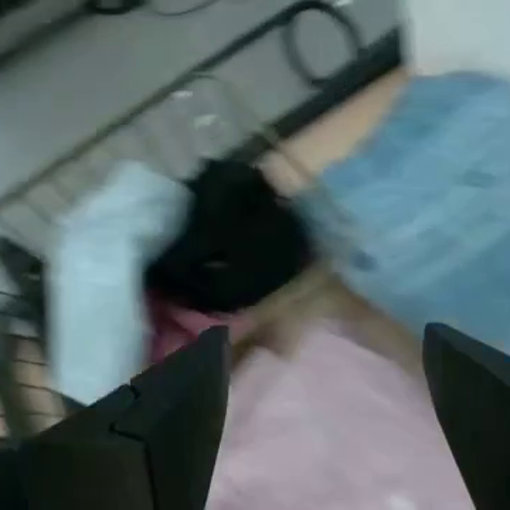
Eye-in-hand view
Estimate the left/right move needed to align the gripper with the fabric near 122,225.
My estimate is 13.5cm left.
The blue knit cloth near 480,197 within 35cm of the fingers' ends?
Yes
If the gripper moves 51cm in the direction it points, is it still short of the fabric near 122,225, or not?
No
